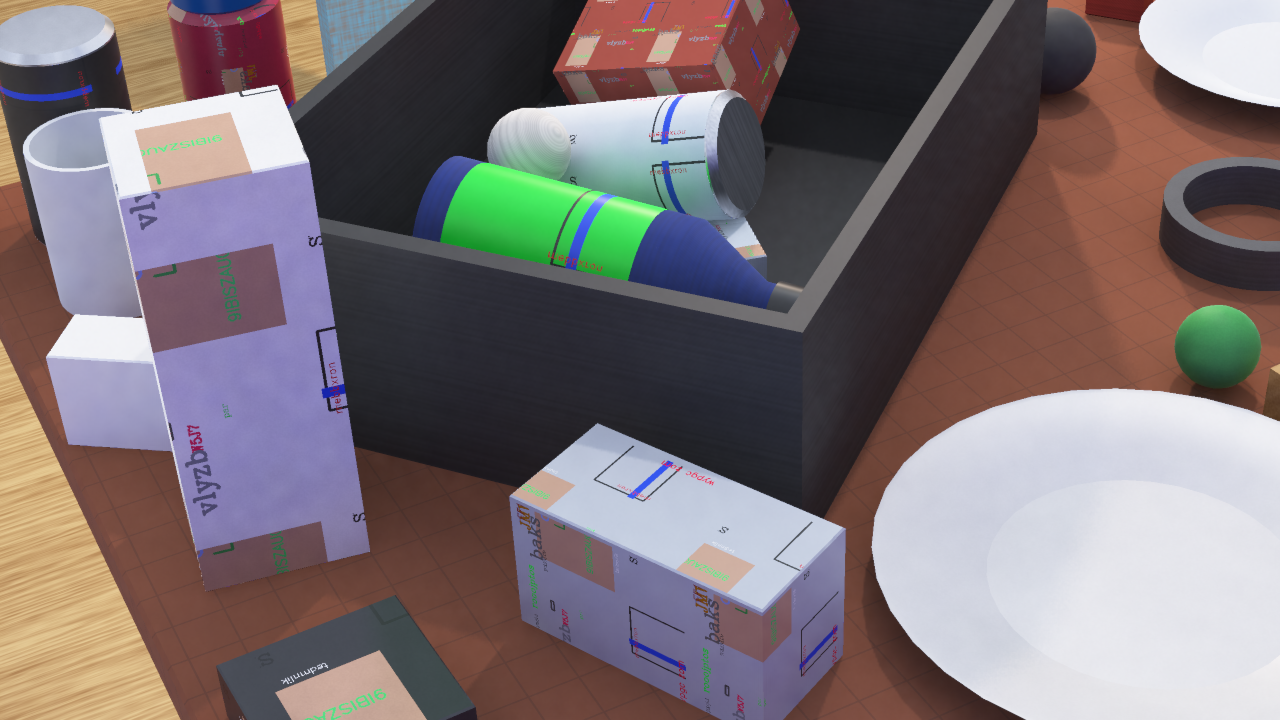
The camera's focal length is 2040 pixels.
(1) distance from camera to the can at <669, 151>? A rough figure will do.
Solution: About 102 cm
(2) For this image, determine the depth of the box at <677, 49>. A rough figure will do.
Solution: About 109 cm
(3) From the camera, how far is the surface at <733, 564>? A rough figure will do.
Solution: About 78 cm
